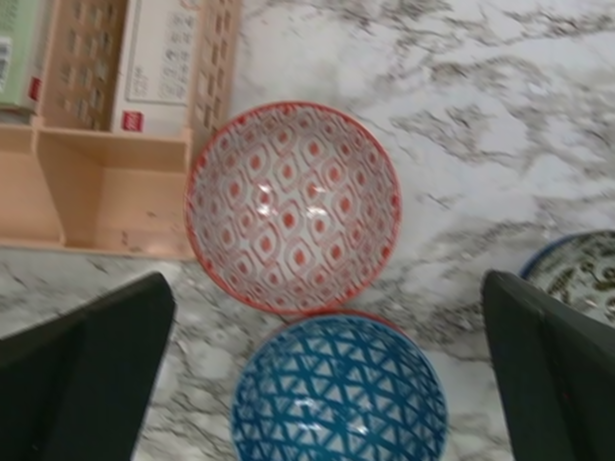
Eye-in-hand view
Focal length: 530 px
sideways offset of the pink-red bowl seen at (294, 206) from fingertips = 3 cm left
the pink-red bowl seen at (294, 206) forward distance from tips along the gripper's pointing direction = 14 cm
